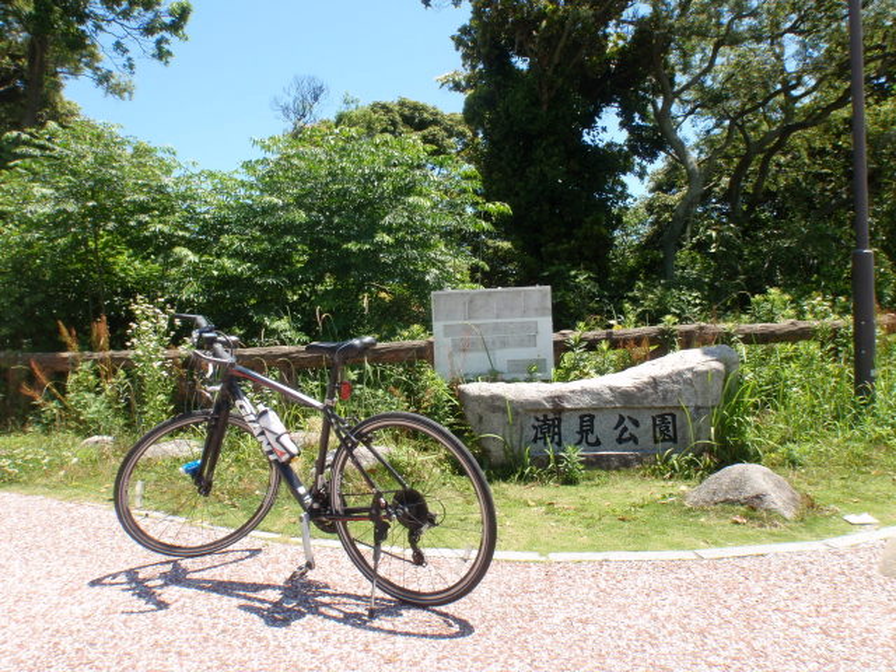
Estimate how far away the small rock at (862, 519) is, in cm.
444.5
